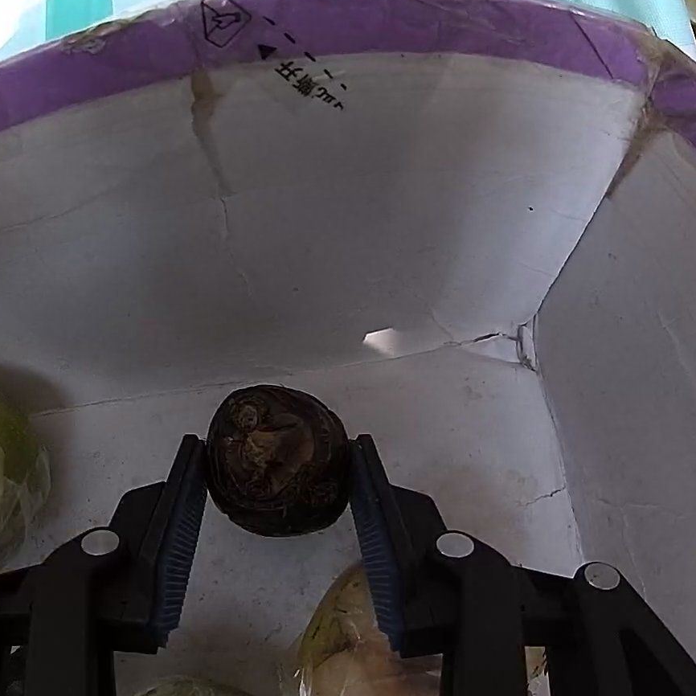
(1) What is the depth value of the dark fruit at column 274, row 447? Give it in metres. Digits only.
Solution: 0.107
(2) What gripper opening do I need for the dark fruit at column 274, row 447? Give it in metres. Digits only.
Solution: 0.032
